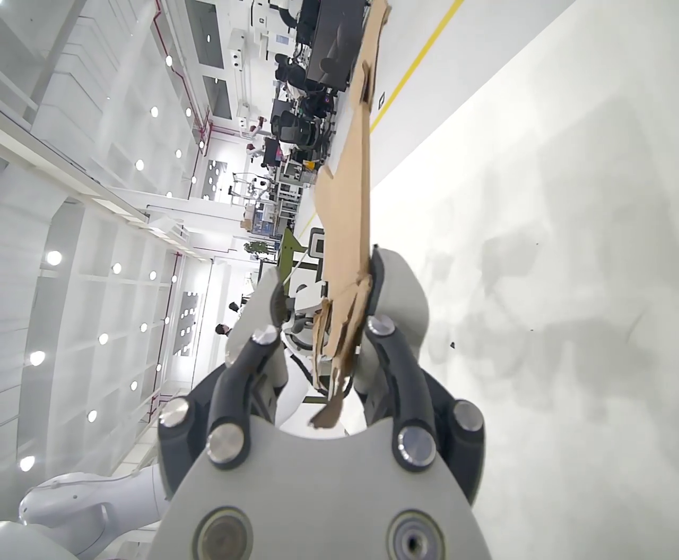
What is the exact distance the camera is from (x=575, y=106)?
0.644 feet

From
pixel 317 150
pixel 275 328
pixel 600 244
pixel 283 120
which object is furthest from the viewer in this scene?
pixel 317 150

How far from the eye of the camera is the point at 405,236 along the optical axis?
0.463 m

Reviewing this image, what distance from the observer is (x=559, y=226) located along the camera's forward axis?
205 millimetres

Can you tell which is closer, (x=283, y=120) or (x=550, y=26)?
(x=550, y=26)

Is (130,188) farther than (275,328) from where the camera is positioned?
Yes

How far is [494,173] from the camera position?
280mm

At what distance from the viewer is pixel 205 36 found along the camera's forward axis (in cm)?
501.4

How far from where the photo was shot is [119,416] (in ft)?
15.090

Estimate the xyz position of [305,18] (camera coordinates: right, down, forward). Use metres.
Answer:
(-0.325, -2.852, 2.788)

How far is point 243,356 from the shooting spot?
0.255 ft

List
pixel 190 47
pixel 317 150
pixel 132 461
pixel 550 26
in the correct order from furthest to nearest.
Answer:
pixel 190 47
pixel 132 461
pixel 317 150
pixel 550 26

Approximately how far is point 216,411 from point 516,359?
0.878 feet

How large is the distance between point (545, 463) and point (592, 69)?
0.327 metres

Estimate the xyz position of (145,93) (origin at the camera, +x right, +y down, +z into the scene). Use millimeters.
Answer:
(-3501, -3173, 4445)

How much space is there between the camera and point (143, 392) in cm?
545.7

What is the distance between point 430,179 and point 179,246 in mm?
6611

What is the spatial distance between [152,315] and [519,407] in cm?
709.8

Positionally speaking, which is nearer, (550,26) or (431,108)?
(550,26)

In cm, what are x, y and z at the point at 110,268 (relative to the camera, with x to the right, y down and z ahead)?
(-409.7, 8.9, 444.5)

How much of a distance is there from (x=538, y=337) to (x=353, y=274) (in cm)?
20.7

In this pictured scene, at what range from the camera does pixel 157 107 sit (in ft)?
16.072

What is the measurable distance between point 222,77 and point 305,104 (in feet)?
12.507
